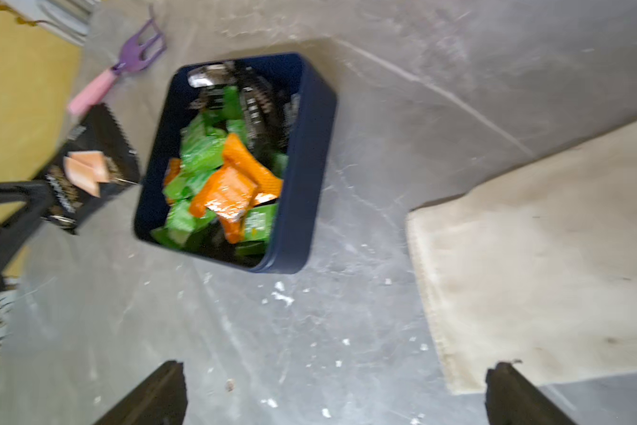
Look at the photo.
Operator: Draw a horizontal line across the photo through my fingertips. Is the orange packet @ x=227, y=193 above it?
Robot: Yes.
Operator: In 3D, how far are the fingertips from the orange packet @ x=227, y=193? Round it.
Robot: 9 in away.
